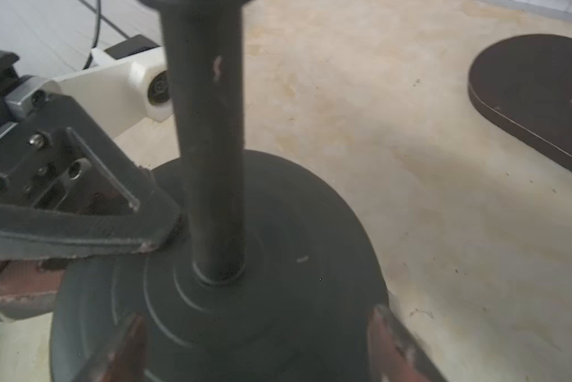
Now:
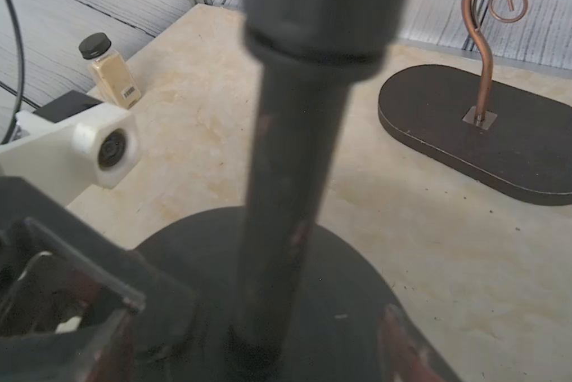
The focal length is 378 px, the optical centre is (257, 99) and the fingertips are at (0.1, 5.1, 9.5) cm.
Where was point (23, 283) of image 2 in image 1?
[77, 182]
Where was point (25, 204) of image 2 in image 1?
[69, 117]
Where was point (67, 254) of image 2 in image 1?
[94, 161]
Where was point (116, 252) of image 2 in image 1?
[128, 165]
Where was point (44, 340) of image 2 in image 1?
[60, 216]
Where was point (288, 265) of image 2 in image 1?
[223, 191]
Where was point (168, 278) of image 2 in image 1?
[163, 194]
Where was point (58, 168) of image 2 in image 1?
[115, 98]
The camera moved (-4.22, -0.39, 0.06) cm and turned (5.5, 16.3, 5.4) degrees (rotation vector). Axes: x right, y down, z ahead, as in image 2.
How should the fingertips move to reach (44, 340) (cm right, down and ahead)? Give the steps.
In image 1: (60, 216)
Lens distortion: small
With the camera's turn undone = (60, 216) rotated by (-5.5, -16.3, -5.4) degrees = (-101, 319)
Shift in x = -101 - 44 = -145 px
Pixels from centre = -101 - 257 = -358 px
Depth = (focal length * move right - pixels from centre * move ahead) / shift = (378 * (-4.22) - (-358) * 0.06) / (-145) = (-1595.16 - (-21.48)) / (-145) = -1573.68 / (-145) = 10.9 cm
Right of the camera ≈ -6.2 cm
Down from the camera ≈ 6.4 cm
Offset = (right, down, depth) - fingertips = (-6.2, 6.4, 10.9) - (0.1, 5.1, 9.5) = (-6.3, 1.3, 1.4) cm
Would the fingertips close on that exact spot? no
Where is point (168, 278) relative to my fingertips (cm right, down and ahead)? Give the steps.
In image 1: (163, 194)
Lens distortion: small
With the camera's turn undone = (163, 194) rotated by (-5.5, -16.3, -5.4) degrees = (44, 264)
Shift in x = 44 - 168 = -124 px
Pixels from centre = 44 - 257 = -213 px
Depth = (focal length * move right - pixels from centre * move ahead) / shift = (378 * (-4.22) - (-213) * 0.06) / (-124) = (-1595.16 - (-12.78)) / (-124) = -1582.38 / (-124) = 12.8 cm
Right of the camera ≈ -3.0 cm
Down from the camera ≈ 5.6 cm
Offset = (right, down, depth) - fingertips = (-3.0, 5.6, 12.8) - (0.1, 5.1, 9.5) = (-3.1, 0.5, 3.3) cm
Would the fingertips close on that exact spot? no
